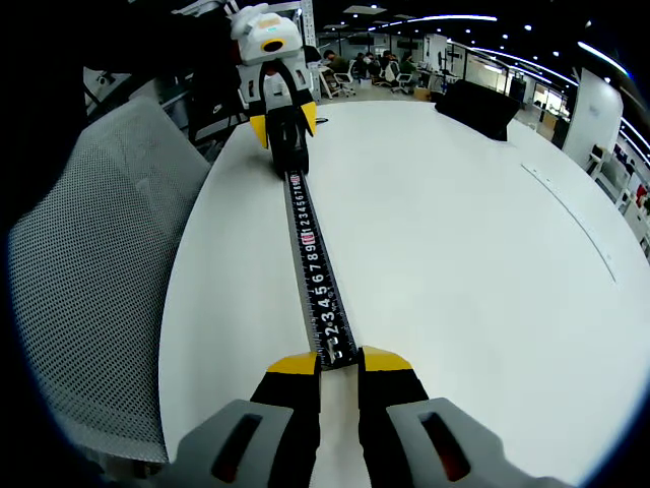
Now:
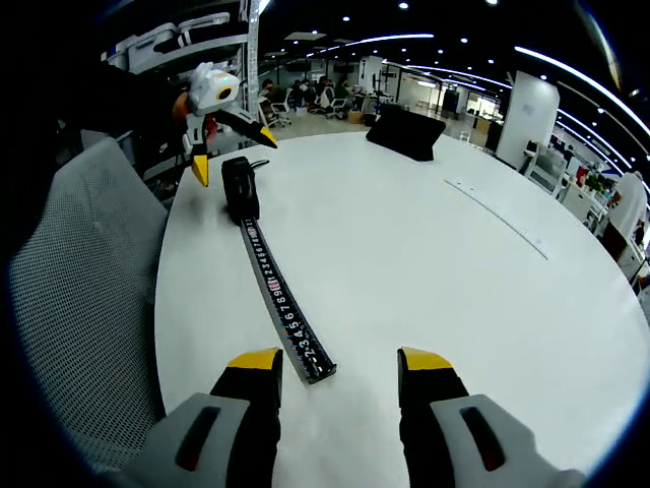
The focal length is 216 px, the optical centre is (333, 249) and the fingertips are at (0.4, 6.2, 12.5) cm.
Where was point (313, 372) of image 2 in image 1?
[328, 358]
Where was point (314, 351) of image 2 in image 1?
[338, 329]
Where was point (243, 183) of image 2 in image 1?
[289, 130]
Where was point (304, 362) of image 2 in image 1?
[321, 342]
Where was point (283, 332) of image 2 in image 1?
[306, 298]
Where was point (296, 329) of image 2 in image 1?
[322, 297]
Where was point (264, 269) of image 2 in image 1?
[300, 219]
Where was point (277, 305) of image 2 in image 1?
[306, 263]
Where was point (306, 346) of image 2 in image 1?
[329, 320]
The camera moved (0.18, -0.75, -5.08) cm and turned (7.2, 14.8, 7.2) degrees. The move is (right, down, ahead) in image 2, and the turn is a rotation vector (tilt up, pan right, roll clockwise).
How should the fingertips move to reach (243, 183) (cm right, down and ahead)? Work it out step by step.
Same point in image 1: (289, 130)
Lens distortion: too large to triangulate
Depth ~ 26.8 cm
Right of the camera ~ -12.4 cm
Down from the camera ~ -9.1 cm
From the fingertips = (right, down, depth) - fingertips = (-12.4, -9.1, 26.8) - (0.4, 6.2, 12.5) = (-12.8, -15.3, 14.3) cm
Would the fingertips close on that exact spot? no
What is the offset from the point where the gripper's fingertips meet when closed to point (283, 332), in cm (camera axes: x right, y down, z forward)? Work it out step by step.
Same point in image 1: (306, 298)
Lens distortion: too large to triangulate
Depth ~ 17.1 cm
Right of the camera ~ -4.2 cm
Down from the camera ~ 7.1 cm
From the fingertips = (right, down, depth) - fingertips = (-4.2, 7.1, 17.1) - (0.4, 6.2, 12.5) = (-4.6, 0.9, 4.6) cm
Would the fingertips close on that exact spot? no
